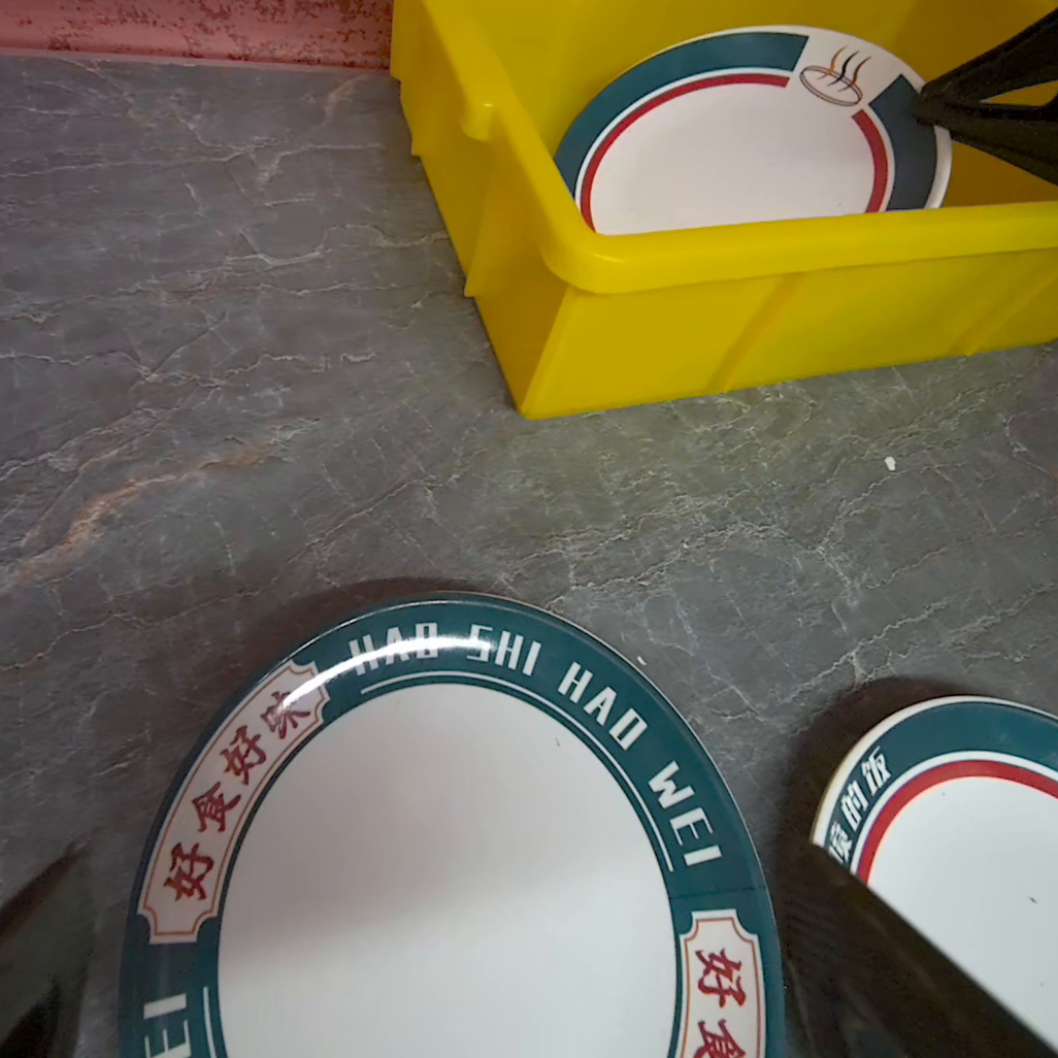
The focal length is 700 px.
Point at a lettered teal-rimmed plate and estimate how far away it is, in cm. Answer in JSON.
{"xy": [759, 124], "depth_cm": 34.1}
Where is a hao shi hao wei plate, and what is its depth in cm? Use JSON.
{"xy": [450, 911], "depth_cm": 20.5}
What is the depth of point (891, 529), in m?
0.310
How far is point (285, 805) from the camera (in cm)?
20.9
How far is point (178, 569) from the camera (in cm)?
24.9
